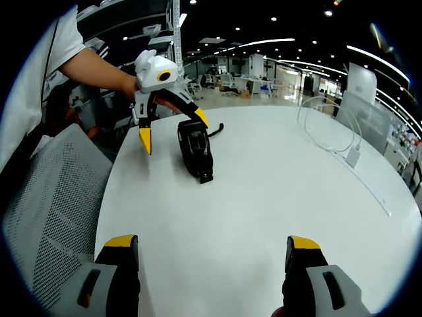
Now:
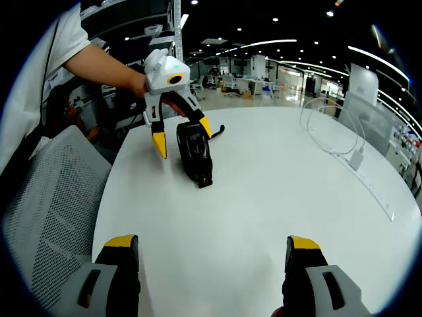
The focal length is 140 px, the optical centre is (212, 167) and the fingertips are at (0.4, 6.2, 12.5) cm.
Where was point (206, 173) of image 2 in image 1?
[207, 169]
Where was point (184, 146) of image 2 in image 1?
[185, 143]
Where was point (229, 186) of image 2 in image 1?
[229, 183]
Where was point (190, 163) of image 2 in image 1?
[191, 159]
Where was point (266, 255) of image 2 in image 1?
[265, 255]
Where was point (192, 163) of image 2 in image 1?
[193, 159]
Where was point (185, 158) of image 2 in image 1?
[186, 154]
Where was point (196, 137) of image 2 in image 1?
[197, 134]
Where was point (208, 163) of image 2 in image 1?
[208, 159]
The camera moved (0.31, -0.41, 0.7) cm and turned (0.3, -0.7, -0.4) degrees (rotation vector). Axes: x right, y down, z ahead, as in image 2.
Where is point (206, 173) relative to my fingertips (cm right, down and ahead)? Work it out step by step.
Match in image 1: (207, 169)
Lens distortion: small
Without the rotation = (207, 169) rotated by (-0.3, 0.7, 0.4) degrees = (209, 170)
Disparity in x = 209 − 206 = 3 px, too small to triangulate
Depth by eye ≈ 22.7 cm
Right of the camera = (x − centre x) × depth ÷ focal length = (206 − 212) × 22.7 ÷ 140 = -1.0 cm
Down from the camera = (y − centre y) × depth ÷ focal length = (173 − 167) × 22.7 ÷ 140 = 1.0 cm
Offset = (right, down, depth) − fingertips = (-1.0, 1.0, 22.7) − (0.4, 6.2, 12.5) = (-1.4, -5.2, 10.2) cm
Would the fingertips close on that exact spot? no
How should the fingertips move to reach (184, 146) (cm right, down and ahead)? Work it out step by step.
Match in image 1: (185, 143)
Lens distortion: small
Without the rotation = (185, 143) rotated by (-0.3, 0.7, 0.4) degrees = (187, 144)
Disparity in x = 187 − 184 = 3 px, too small to triangulate
Depth by eye ≈ 21.7 cm
Right of the camera ≈ -4.5 cm
Down from the camera ≈ -3.3 cm
Offset = (right, down, depth) − fingertips = (-4.5, -3.3, 21.7) − (0.4, 6.2, 12.5) = (-4.9, -9.5, 9.2) cm
Would the fingertips close on that exact spot? no
